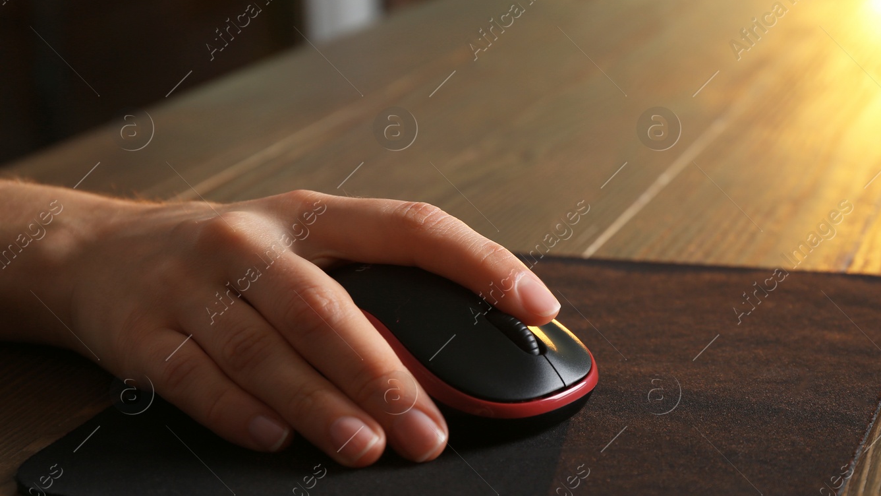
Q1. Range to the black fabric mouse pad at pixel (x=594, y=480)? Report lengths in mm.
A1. about 436 mm

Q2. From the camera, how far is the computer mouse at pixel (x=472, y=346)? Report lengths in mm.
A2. about 461 mm

